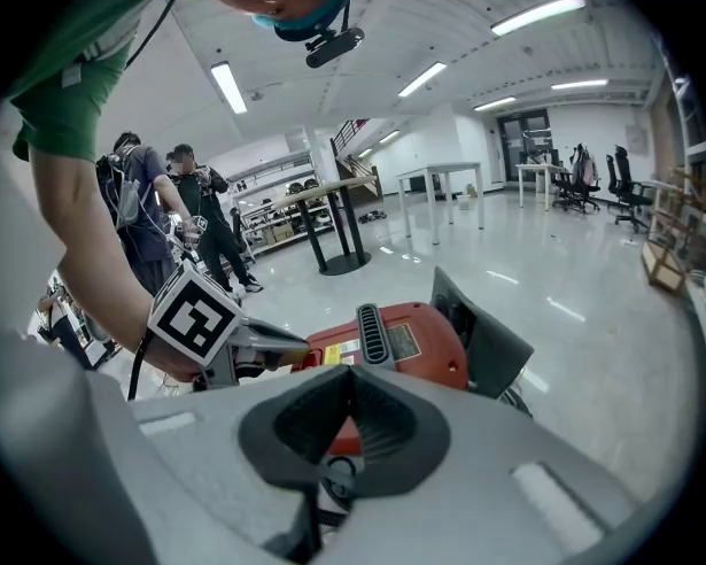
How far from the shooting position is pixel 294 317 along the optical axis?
1154 mm

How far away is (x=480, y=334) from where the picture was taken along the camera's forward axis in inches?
9.40

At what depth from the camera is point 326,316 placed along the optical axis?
3.500 feet

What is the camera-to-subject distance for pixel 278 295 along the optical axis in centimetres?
153.2

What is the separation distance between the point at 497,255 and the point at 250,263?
3.904 metres

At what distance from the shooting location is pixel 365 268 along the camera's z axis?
61.03 inches

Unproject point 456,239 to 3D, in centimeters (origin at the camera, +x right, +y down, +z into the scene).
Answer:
(106.7, -44.2, 161.4)

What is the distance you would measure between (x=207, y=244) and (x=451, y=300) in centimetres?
191.7

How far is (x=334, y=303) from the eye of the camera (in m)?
1.172

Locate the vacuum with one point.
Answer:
(424, 347)

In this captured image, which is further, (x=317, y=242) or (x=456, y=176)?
(x=456, y=176)

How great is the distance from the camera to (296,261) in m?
2.401

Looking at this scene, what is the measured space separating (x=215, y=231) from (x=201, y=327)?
5.719 feet

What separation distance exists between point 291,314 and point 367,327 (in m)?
1.101

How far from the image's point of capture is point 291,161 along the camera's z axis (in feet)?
10.595

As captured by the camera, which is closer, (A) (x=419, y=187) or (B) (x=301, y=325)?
(B) (x=301, y=325)

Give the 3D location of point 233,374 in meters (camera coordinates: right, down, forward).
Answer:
(-0.129, 0.101, 0.153)

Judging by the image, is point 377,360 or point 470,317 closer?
point 377,360
